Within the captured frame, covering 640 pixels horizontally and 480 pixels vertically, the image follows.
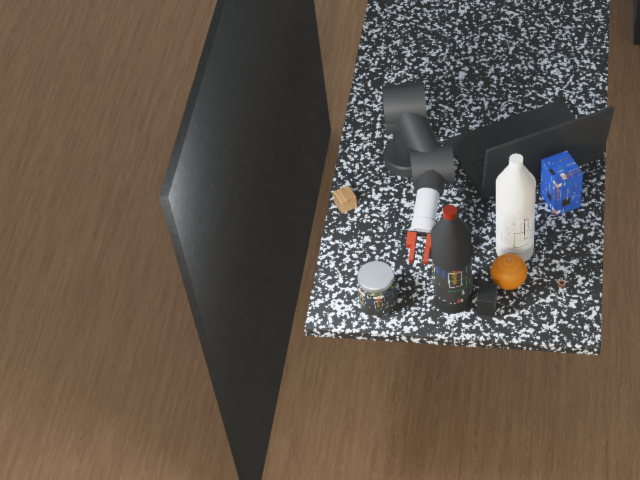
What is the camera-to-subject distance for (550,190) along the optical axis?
3244 mm

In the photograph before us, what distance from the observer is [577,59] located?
11.838 ft

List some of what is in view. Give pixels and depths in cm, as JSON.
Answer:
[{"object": "jar", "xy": [377, 288], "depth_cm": 305.9}, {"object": "block", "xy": [487, 299], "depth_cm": 306.6}]

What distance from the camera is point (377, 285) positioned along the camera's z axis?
3.064 metres

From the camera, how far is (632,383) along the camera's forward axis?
399.1 centimetres

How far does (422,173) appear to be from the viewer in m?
3.176

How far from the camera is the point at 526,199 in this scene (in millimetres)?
3027

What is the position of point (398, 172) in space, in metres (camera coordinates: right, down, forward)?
(0.194, -0.167, 3.391)

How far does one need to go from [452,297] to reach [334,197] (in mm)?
446

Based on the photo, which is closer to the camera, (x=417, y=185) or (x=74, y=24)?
(x=417, y=185)

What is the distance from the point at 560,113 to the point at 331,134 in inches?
55.45

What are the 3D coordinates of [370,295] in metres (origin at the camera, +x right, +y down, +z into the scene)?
(0.113, 0.125, 3.073)

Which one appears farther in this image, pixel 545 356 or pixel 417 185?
pixel 545 356

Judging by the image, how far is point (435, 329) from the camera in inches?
121.86

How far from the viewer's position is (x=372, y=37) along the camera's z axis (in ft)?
12.277

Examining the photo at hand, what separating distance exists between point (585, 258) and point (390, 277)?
18.62 inches

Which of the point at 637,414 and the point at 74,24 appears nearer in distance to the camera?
the point at 637,414

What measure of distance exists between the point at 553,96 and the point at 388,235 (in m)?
0.616
